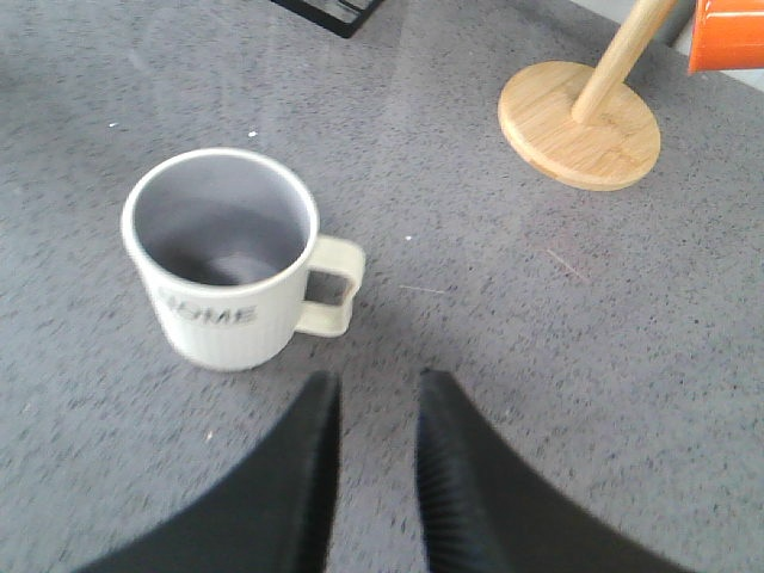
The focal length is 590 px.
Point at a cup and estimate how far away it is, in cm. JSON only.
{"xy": [223, 244], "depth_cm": 34.6}
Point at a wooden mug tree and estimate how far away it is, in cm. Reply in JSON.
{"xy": [571, 118], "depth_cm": 48.1}
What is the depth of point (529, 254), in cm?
41.4
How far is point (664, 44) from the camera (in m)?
0.578
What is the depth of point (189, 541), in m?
0.063
